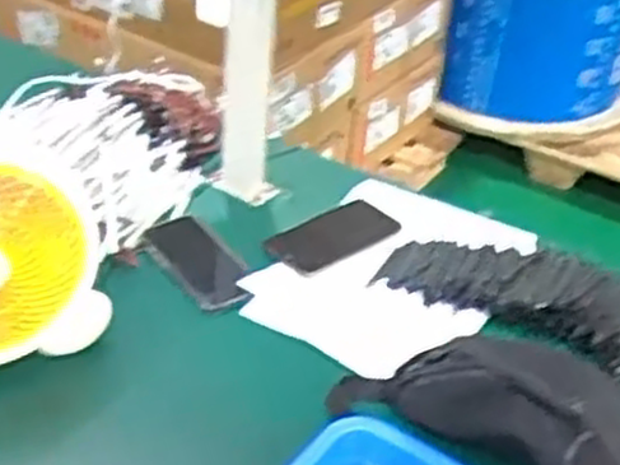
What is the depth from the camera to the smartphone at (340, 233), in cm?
107.7
